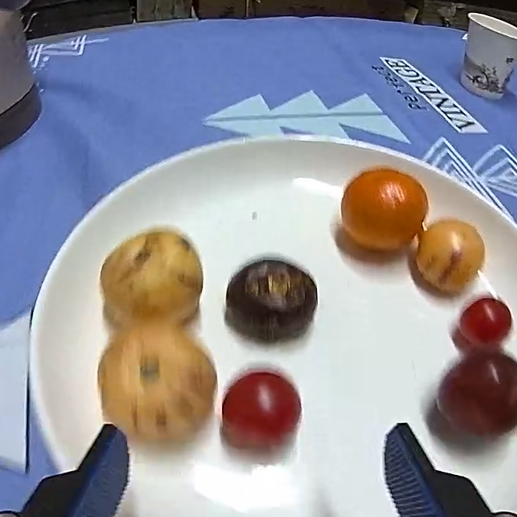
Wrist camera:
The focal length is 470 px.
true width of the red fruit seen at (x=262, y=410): 1 inch
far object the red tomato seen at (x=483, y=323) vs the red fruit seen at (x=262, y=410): the red tomato
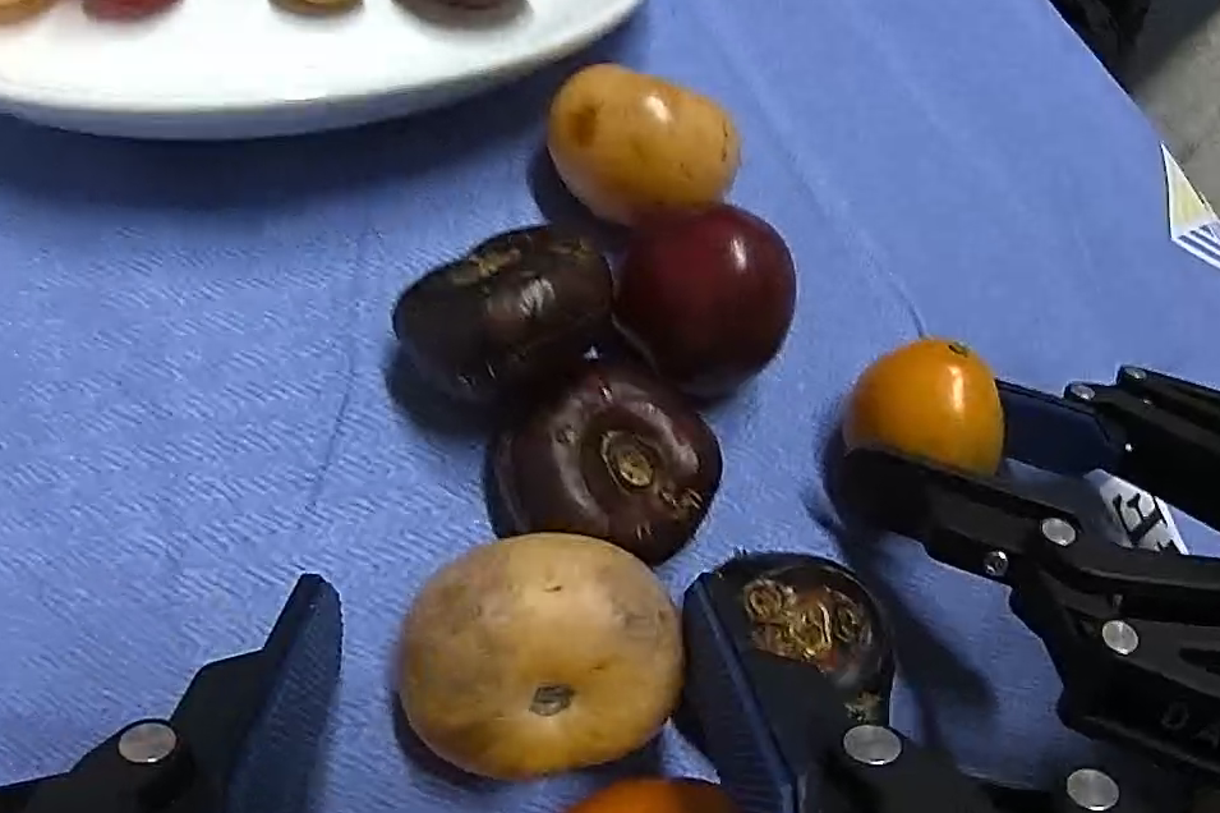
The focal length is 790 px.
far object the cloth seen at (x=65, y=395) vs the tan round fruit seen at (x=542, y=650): the cloth
